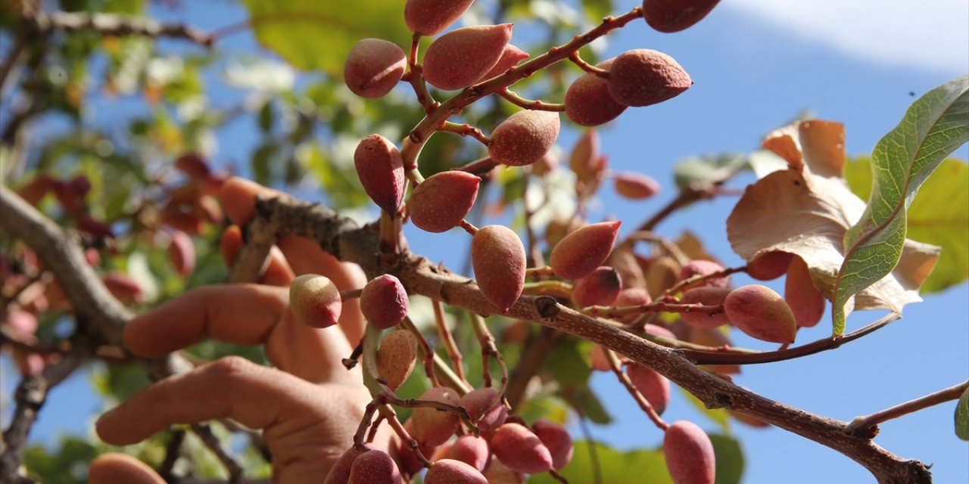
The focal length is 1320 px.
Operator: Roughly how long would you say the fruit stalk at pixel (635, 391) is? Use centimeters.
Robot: 2.5 centimeters
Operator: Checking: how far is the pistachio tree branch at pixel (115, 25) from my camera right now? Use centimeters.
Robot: 62.3 centimeters
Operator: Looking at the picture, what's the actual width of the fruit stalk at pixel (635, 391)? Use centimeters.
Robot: 0.2 centimeters
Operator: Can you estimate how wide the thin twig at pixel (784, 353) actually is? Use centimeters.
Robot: 0.2 centimeters
